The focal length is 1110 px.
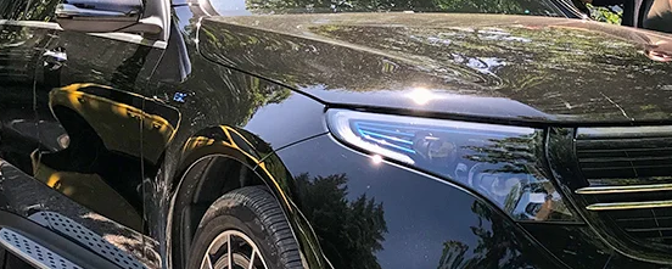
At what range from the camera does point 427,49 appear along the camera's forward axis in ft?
9.13

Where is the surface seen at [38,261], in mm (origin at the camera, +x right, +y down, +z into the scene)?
(-1013, 437, 3942)

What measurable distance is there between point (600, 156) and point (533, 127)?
153mm

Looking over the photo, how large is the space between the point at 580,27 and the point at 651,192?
4.02ft

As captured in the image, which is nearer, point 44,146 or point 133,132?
point 133,132

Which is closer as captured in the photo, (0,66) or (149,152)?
(149,152)

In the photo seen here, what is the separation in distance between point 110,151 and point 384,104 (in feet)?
4.13

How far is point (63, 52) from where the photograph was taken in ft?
12.6

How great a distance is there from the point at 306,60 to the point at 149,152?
637 millimetres

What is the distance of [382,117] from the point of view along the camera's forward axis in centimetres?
238

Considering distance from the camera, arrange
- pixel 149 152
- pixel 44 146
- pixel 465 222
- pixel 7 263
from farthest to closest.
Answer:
pixel 7 263 > pixel 44 146 > pixel 149 152 > pixel 465 222

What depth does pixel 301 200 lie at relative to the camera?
237 cm

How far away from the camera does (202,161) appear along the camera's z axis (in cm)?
280

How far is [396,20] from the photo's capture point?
3235 millimetres

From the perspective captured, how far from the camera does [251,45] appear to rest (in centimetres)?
289

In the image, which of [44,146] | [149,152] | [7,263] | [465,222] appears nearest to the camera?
[465,222]

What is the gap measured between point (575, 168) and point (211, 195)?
0.98 meters

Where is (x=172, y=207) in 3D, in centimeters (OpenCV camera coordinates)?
(-42, 19, 294)

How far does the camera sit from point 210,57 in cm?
296

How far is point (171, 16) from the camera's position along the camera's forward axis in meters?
3.27

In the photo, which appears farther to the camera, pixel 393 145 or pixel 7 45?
pixel 7 45

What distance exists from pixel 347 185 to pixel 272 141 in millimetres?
278

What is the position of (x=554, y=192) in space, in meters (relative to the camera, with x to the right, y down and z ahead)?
(0.44, 0.12, 2.21)
